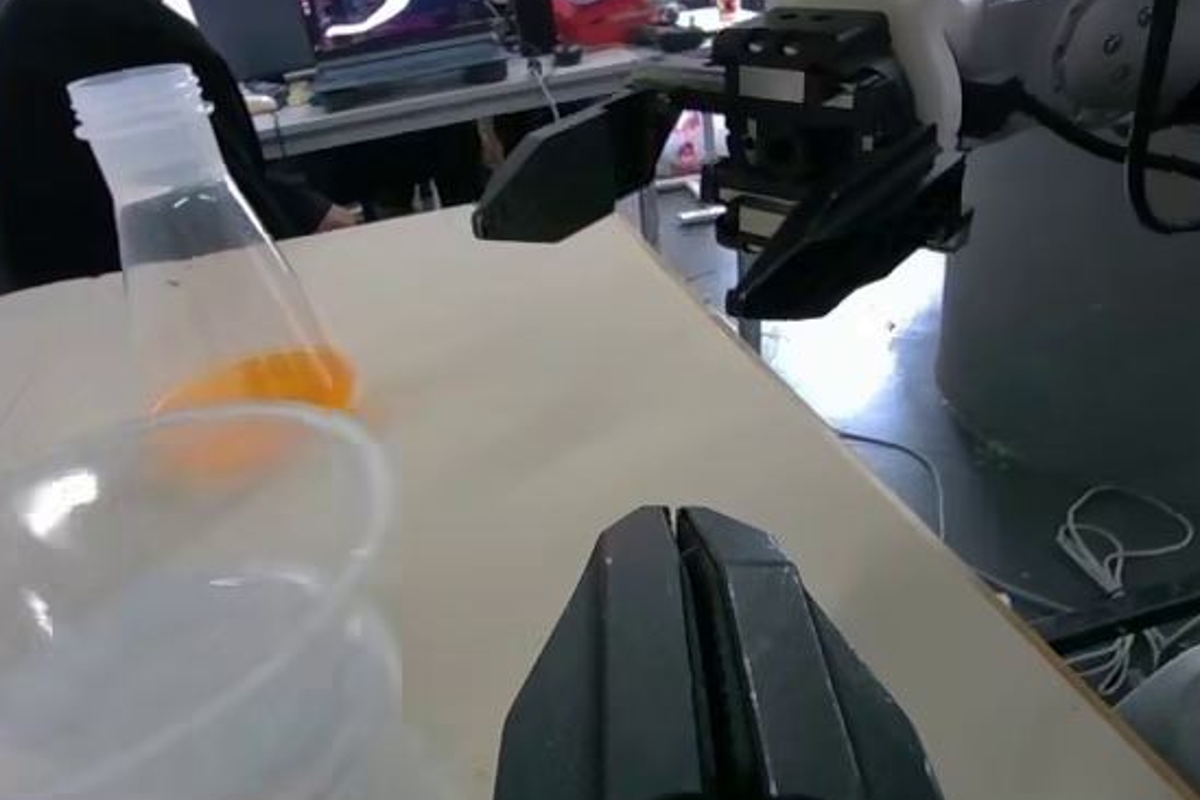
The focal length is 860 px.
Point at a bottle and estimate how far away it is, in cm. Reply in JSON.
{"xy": [182, 204], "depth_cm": 32.3}
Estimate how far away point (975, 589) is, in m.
0.278
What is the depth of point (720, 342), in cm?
44.9
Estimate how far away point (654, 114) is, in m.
0.239
